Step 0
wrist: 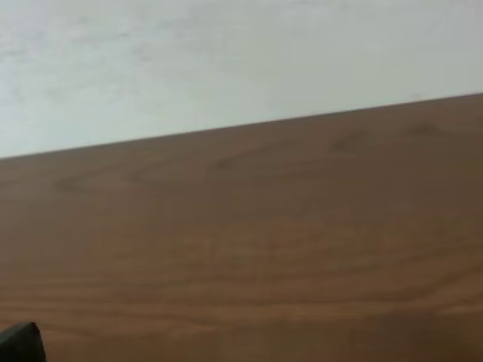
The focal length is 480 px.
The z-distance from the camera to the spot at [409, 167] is 45 cm.
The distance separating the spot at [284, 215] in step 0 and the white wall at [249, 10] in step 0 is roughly 25 cm.
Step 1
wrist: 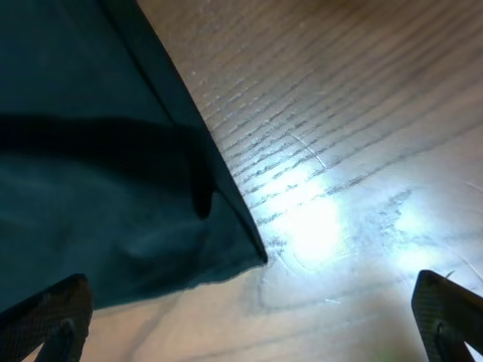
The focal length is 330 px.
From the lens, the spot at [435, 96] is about 14 cm away.
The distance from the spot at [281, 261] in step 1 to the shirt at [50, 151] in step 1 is 15 cm.
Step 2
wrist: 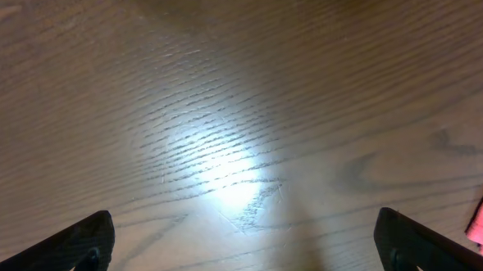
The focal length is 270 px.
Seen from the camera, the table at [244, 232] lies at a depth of 24 cm.
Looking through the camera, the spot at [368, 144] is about 21 cm away.
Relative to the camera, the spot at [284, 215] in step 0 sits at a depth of 43 cm.
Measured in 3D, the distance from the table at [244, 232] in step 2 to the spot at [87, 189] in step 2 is 14 cm.
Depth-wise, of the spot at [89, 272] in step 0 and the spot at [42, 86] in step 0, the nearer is the spot at [89, 272] in step 0.
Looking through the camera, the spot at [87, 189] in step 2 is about 21 cm away.
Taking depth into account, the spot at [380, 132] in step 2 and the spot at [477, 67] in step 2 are 8 cm apart.
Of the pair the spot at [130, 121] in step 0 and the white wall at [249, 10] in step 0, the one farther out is the spot at [130, 121] in step 0.
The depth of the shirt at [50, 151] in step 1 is 18 cm.
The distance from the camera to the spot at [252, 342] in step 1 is 23 cm.
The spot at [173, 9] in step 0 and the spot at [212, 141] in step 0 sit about 16 cm from each other.
